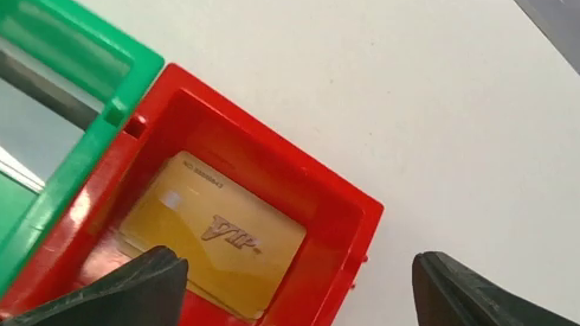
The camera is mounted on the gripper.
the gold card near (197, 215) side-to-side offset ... 6 centimetres to the left.
